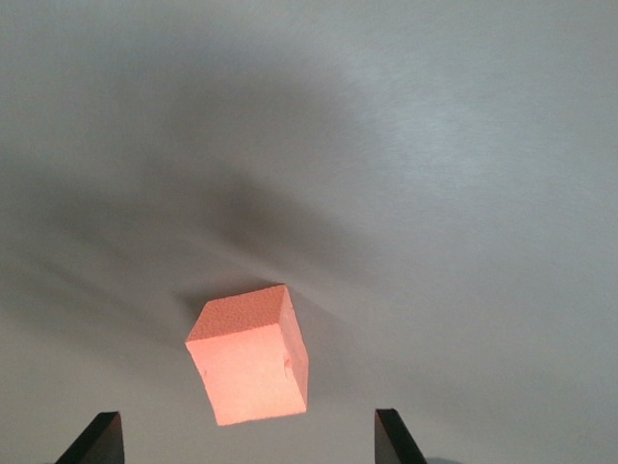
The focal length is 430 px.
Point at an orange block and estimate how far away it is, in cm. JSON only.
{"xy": [244, 343], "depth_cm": 24.6}
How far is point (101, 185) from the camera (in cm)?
29.9
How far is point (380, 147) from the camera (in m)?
0.271
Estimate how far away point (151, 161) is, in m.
0.289
